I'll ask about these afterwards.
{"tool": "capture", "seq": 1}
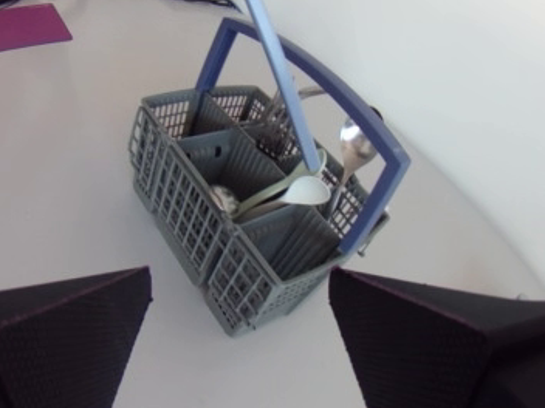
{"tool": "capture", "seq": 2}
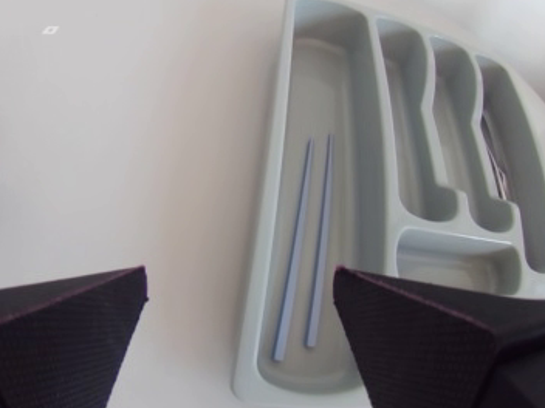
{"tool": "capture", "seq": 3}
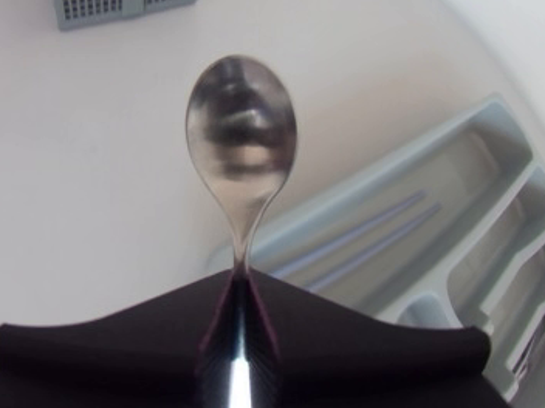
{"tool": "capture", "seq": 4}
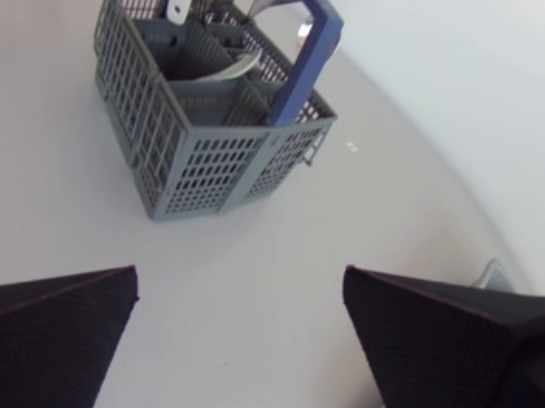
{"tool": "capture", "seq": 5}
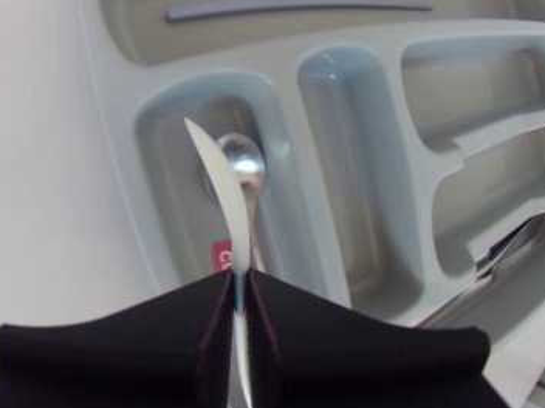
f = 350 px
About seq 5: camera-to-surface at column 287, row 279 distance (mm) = 173
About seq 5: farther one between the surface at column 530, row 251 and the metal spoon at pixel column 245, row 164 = surface at column 530, row 251
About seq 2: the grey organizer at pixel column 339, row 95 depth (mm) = 328
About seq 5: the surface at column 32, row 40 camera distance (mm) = 129
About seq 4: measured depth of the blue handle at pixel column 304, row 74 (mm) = 215
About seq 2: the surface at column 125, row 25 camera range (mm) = 329
